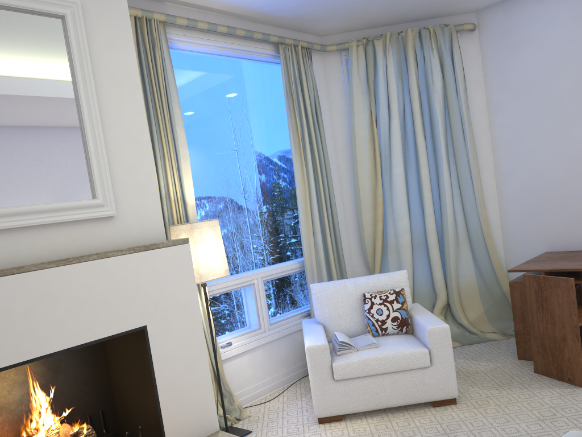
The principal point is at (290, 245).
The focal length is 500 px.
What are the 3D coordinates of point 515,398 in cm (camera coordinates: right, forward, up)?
(122, 275, -83)

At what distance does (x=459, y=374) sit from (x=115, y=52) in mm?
2701

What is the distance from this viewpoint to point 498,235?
4038 mm

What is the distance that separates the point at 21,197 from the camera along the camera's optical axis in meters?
1.99

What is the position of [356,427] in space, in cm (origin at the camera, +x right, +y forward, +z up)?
(35, 269, -97)

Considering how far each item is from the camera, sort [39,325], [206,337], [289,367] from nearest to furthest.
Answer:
[39,325], [206,337], [289,367]

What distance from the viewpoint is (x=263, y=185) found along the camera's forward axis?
355 centimetres

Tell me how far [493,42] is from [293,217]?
204 centimetres

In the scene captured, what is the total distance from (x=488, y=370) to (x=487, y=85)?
86.2 inches

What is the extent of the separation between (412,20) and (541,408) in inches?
115

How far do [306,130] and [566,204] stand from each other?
197 cm

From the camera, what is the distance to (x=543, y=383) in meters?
2.89

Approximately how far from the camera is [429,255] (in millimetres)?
3928

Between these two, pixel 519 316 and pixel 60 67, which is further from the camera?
pixel 519 316

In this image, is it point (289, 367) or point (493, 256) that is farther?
point (493, 256)

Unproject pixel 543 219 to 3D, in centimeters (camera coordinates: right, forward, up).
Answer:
(191, 380, 19)

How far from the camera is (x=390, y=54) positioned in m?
3.85

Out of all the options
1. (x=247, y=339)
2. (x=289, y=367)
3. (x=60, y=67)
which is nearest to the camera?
(x=60, y=67)

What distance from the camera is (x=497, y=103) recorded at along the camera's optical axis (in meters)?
3.90

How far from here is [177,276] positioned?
2364 millimetres

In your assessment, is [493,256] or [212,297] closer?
[212,297]

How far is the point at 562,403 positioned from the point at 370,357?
101cm

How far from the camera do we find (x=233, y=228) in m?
3.33
